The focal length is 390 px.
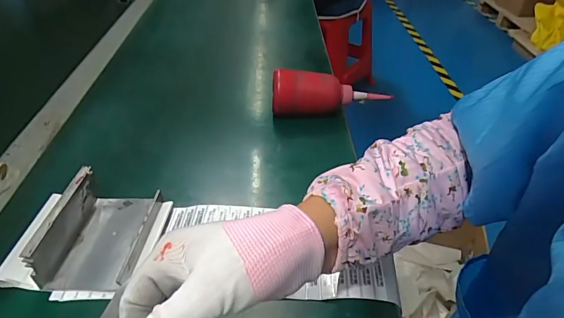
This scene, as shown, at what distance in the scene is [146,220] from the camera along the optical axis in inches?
15.44

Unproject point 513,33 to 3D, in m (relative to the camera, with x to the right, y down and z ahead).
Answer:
(1.452, -0.790, 2.378)

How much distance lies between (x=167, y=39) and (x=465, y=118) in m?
0.708

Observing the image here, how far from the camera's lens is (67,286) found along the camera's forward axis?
14.09 inches

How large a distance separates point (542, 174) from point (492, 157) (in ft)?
0.116

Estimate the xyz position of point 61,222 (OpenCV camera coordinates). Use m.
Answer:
(-0.204, 0.058, 0.371)

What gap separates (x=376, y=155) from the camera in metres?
0.323

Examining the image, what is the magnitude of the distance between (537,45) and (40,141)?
244.9 cm

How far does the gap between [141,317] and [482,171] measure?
0.819ft

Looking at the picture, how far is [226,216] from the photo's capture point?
1.370 ft

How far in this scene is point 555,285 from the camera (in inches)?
8.58

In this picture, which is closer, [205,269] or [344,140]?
[205,269]

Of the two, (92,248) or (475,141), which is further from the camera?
(92,248)

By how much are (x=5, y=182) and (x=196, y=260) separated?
359mm

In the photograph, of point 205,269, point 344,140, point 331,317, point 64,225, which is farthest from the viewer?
point 344,140

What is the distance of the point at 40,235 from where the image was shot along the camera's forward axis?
0.342 metres

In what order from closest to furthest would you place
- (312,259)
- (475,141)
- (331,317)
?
(312,259) < (475,141) < (331,317)

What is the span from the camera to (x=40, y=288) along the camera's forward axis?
0.359 m

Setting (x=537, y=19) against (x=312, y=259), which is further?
(x=537, y=19)

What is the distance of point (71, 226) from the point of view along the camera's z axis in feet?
1.274

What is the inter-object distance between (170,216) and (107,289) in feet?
0.305

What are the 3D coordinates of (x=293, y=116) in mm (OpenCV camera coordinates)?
(17, -63, 567)

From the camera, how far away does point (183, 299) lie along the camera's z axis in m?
0.219
